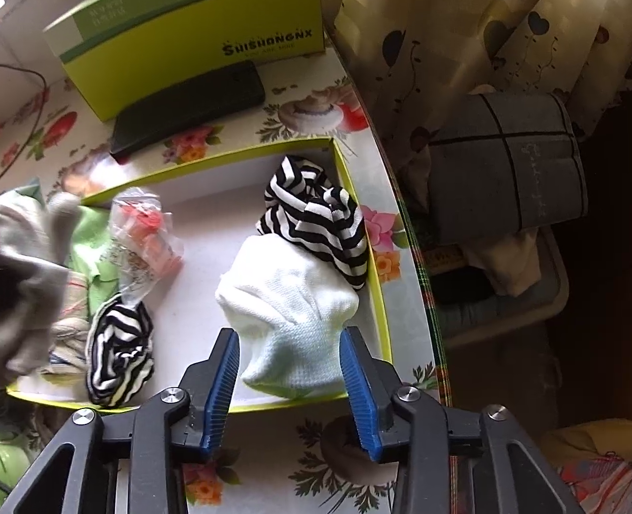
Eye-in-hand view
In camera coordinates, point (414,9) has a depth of 8.7 inches.
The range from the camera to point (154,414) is 2.5 inches.
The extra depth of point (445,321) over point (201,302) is 11.8 inches.
